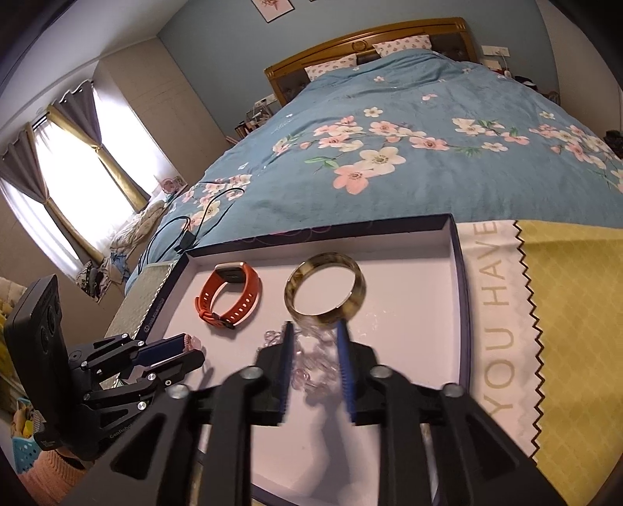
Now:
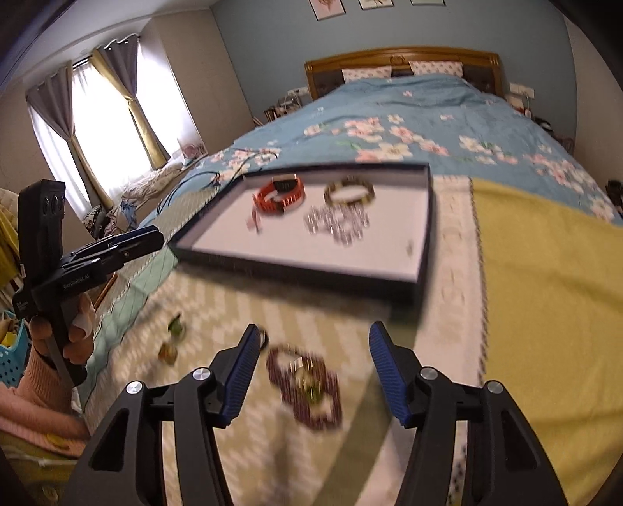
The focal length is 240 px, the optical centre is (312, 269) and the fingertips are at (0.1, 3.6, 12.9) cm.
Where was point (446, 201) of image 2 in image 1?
[482, 276]
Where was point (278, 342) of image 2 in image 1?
out of view
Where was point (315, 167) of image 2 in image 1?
[269, 236]
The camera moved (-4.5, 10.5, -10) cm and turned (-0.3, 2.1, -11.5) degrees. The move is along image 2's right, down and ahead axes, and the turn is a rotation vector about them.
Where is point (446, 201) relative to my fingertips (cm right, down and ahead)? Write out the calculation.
In image 1: (482, 276)
Lens distortion: too large to triangulate
Depth by eye ≈ 23.5 cm
Right of the camera ≈ 15.2 cm
Down from the camera ≈ -7.8 cm
From the fingertips = (right, down, depth) - fingertips = (15.2, -7.8, 23.5) - (0.1, 3.6, 12.9) = (15.1, -11.4, 10.6) cm
Between the fingers? no
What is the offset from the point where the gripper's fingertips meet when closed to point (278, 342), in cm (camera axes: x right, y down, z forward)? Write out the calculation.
In image 1: out of view, so can't triangulate
Depth by eye ≈ 17.3 cm
Right of the camera ≈ -2.6 cm
Down from the camera ≈ 5.5 cm
From the fingertips = (right, down, depth) - fingertips = (-2.6, 5.5, 17.3) - (0.1, 3.6, 12.9) = (-2.7, 1.9, 4.4) cm
Between the fingers? no
